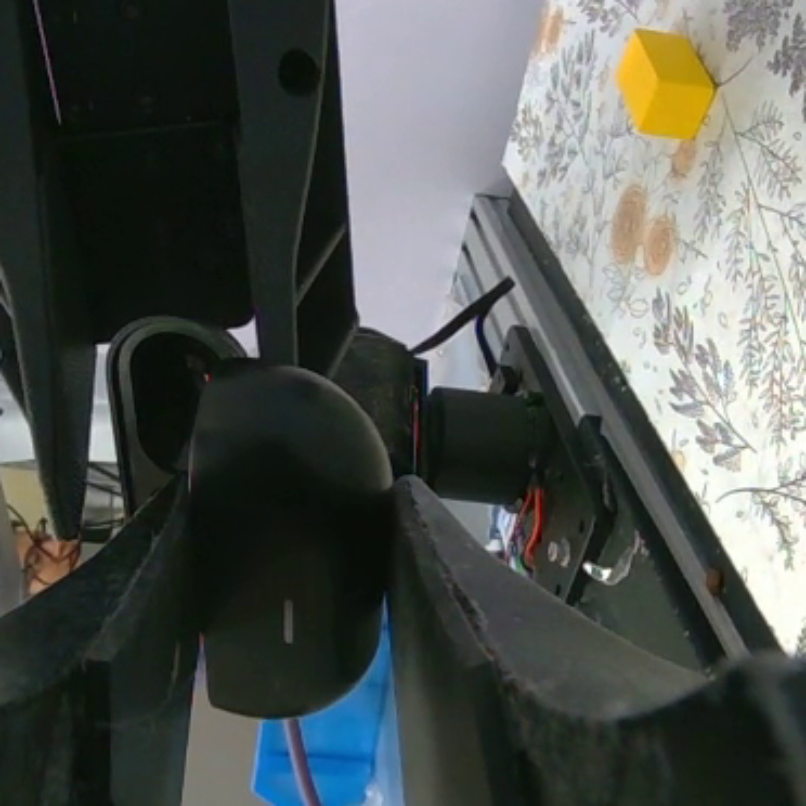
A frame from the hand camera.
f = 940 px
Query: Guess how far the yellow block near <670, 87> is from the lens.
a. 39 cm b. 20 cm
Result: a
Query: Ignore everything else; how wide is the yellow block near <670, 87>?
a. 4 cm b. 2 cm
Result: a
